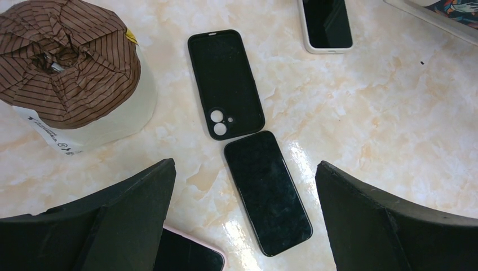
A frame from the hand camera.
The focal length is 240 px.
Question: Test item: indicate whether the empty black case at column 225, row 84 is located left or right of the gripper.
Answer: left

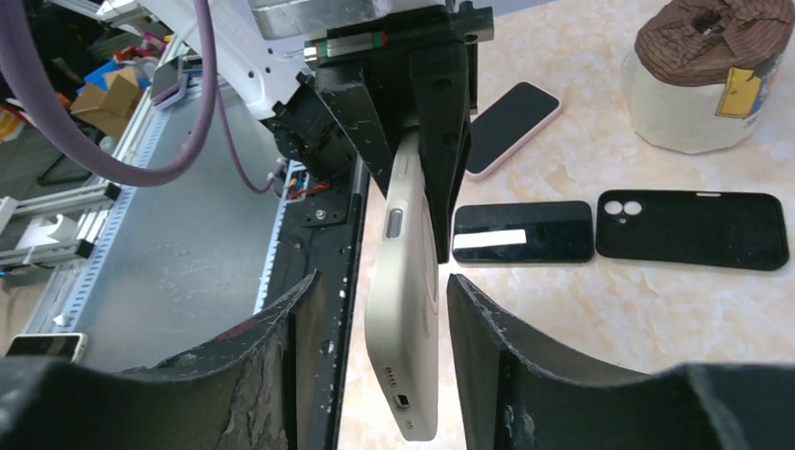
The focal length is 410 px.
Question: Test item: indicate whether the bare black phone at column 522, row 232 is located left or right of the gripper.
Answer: right

